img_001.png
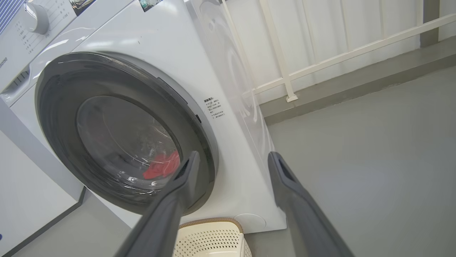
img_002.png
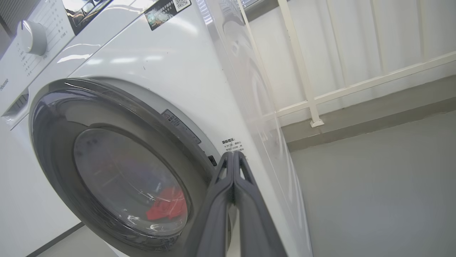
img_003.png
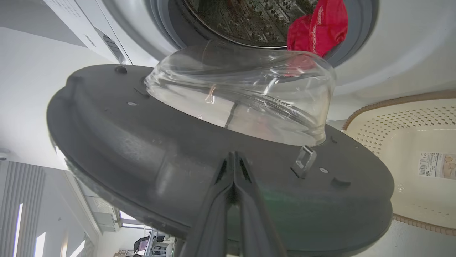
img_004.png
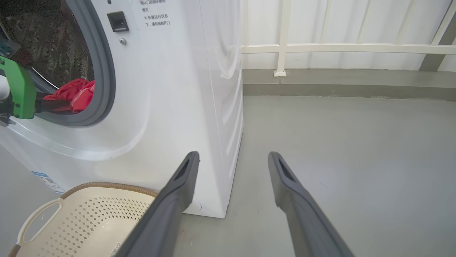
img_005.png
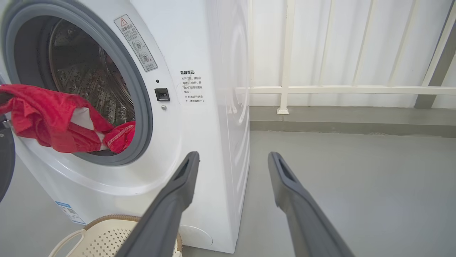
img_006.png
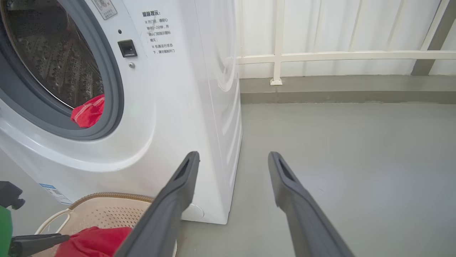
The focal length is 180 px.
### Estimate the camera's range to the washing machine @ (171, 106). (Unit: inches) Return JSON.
{"result_in": 10.5}

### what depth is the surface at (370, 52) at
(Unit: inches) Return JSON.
{"result_in": 37.1}

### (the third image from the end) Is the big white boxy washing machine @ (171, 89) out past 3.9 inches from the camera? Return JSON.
{"result": true}

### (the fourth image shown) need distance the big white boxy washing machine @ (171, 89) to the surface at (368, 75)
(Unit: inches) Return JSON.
{"result_in": 48.1}

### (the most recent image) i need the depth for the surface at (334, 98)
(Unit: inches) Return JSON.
{"result_in": 38.8}

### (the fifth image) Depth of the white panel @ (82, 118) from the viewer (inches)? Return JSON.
{"result_in": 12.5}

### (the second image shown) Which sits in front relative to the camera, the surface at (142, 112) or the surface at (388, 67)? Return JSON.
{"result": "surface at (142, 112)"}

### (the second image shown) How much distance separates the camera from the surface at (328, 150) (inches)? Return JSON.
{"result_in": 38.2}

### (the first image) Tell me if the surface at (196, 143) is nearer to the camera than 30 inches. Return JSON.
{"result": true}

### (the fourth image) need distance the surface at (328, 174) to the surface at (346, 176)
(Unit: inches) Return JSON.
{"result_in": 2.2}

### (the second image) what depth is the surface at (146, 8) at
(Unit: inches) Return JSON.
{"result_in": 8.7}

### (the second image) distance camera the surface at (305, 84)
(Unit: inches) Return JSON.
{"result_in": 41.2}

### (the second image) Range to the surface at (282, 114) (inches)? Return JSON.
{"result_in": 46.5}

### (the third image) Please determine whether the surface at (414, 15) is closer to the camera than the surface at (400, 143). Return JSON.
{"result": true}

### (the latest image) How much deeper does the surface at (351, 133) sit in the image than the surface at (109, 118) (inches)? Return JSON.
{"result_in": 18.0}

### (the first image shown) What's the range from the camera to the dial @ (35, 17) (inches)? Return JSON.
{"result_in": 12.4}

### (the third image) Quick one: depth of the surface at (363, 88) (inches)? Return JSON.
{"result_in": 14.2}

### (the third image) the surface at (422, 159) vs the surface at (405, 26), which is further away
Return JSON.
{"result": "surface at (422, 159)"}

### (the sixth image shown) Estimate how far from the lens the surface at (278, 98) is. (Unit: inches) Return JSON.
{"result_in": 41.4}

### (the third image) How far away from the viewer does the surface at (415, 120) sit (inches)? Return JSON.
{"result_in": 14.0}

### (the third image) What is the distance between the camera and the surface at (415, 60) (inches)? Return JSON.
{"result_in": 9.8}

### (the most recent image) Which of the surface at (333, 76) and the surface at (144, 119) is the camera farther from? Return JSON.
{"result": "surface at (333, 76)"}

